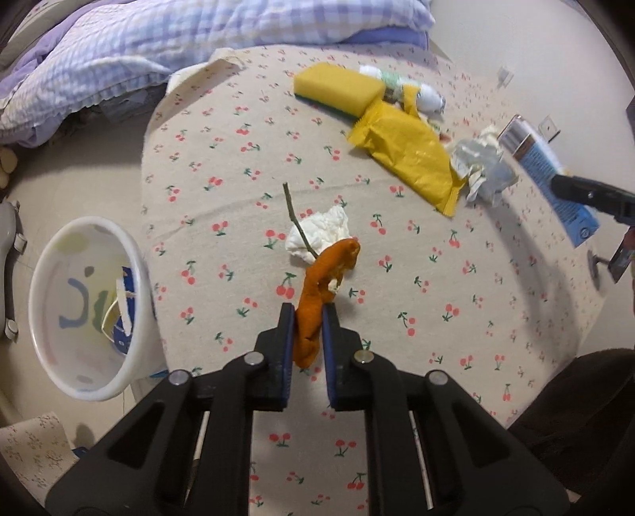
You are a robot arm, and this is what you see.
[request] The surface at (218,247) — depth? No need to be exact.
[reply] 7 inches
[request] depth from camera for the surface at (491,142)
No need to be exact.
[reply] 7 inches
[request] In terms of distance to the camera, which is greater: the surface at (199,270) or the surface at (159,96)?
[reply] The surface at (159,96)
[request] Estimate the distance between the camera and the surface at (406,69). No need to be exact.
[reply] 12 inches
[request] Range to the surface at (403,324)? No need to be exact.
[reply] 6 inches
